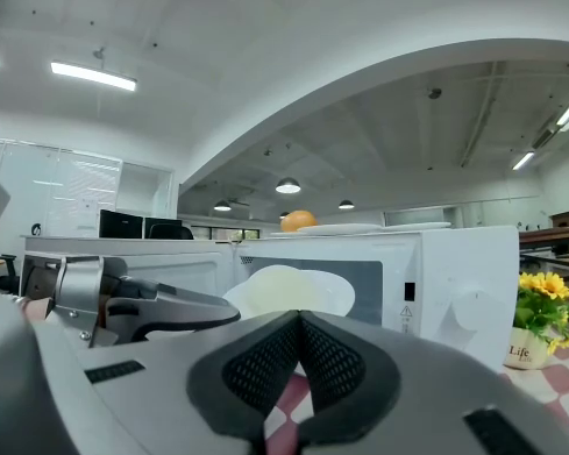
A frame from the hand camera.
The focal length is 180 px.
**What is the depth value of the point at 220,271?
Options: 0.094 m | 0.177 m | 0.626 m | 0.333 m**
0.333 m

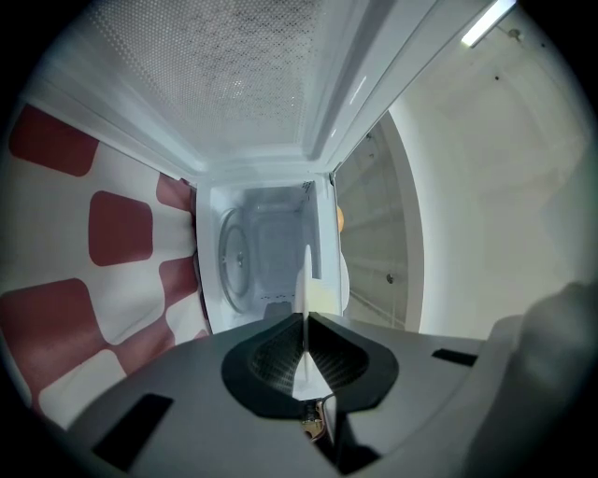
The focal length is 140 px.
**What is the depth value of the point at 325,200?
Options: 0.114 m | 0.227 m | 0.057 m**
0.227 m

